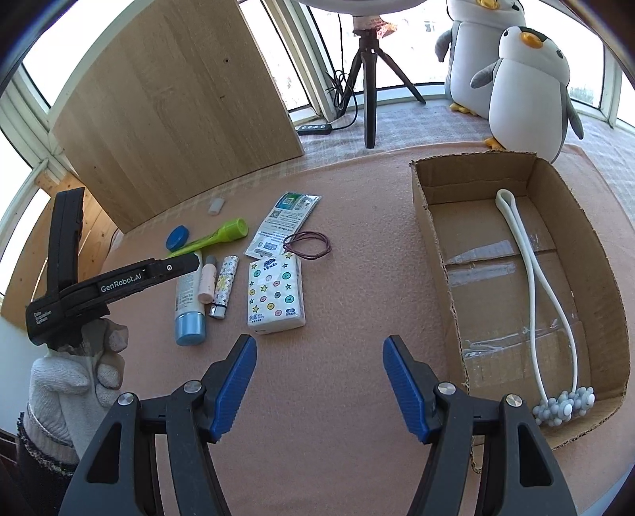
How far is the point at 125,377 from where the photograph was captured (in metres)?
0.29

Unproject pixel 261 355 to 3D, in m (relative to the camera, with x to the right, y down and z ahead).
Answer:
(-0.058, 0.081, 0.234)

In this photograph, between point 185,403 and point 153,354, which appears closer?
point 185,403

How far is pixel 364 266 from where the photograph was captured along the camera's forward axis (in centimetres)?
24.4

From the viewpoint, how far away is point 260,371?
0.23 meters

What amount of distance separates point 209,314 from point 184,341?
47 mm

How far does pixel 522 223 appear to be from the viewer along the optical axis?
182 millimetres

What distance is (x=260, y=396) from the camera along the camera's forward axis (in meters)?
0.21

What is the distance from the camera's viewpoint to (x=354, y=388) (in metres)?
0.19

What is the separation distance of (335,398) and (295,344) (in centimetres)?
6.5

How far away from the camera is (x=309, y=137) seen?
0.41m

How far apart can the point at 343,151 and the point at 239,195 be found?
0.18m

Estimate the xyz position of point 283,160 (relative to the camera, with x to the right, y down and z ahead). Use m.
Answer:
(-0.059, -0.197, 0.386)

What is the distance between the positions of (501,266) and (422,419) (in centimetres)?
19.8

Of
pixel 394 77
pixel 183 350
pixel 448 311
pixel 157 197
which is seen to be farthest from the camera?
pixel 157 197

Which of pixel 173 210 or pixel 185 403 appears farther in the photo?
pixel 173 210

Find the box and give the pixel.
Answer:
(433, 246)

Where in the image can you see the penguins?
(528,91)

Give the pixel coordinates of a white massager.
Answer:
[532,302]

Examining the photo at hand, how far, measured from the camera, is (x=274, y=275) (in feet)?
0.78
